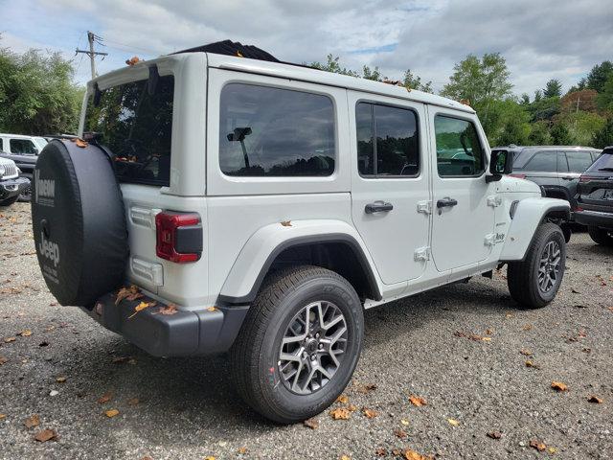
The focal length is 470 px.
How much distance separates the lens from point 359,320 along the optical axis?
303cm

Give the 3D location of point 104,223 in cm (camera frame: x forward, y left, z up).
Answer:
(254, 110, 3)

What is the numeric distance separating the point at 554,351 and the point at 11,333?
4602mm

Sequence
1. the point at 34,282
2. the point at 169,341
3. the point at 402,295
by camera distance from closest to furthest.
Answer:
1. the point at 169,341
2. the point at 402,295
3. the point at 34,282

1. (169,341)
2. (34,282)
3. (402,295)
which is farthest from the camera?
(34,282)

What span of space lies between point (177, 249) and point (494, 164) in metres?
3.08

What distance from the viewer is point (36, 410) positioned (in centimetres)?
287

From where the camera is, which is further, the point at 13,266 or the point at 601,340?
the point at 13,266

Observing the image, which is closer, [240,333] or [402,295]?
[240,333]

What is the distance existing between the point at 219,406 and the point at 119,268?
108 cm

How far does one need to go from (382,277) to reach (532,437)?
4.26ft

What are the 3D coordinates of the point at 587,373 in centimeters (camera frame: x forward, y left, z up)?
(351, -211, -108)

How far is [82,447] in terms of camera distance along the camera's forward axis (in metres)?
2.52

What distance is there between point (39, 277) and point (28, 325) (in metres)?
1.76

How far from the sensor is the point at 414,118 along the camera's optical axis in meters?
3.59

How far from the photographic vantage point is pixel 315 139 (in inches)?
114

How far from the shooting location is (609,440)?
2.69 meters

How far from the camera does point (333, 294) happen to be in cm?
285

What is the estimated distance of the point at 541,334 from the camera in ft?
13.9

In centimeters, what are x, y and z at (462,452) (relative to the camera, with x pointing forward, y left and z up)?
(256, -85, -122)

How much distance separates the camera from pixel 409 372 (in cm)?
347

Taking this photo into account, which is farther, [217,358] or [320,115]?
[217,358]

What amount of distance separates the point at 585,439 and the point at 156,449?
2.42 meters
